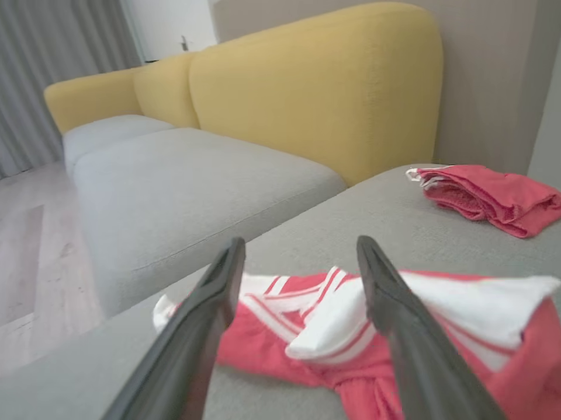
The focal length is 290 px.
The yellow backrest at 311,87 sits 29 in from the camera.
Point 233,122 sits 46 in from the camera.
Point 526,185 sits 14 in from the camera.
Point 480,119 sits 27 in from the camera.
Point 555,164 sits 31 in from the camera.
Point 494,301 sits 5 in from the camera.
